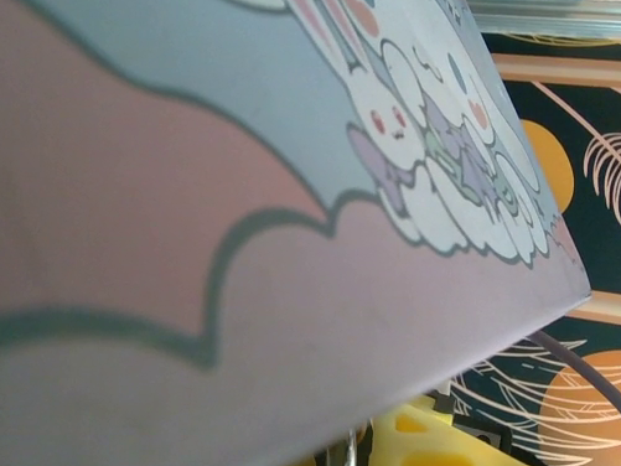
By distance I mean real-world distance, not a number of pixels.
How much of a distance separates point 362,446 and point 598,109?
0.796 meters

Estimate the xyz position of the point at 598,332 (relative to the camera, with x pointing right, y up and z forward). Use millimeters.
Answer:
(401, -139, 656)

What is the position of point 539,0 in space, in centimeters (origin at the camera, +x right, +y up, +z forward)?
(34.8, 35.3, 73.4)

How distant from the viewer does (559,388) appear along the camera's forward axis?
65.5 centimetres

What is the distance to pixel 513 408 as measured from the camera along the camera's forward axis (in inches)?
26.19

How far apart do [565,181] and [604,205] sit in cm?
6.3

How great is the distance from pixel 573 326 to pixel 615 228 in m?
0.153

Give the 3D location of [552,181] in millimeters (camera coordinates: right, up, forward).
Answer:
(358, 76, 710)

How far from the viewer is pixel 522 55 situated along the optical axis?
2.474ft

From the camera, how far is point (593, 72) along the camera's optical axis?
2.372ft

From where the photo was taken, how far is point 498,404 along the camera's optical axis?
0.671 m

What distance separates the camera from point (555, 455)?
64.1 centimetres

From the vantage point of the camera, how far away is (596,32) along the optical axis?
72.3 centimetres

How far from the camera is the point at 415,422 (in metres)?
0.081

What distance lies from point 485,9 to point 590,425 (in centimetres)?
63.4

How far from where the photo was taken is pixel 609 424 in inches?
24.86

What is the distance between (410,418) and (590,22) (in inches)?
32.87
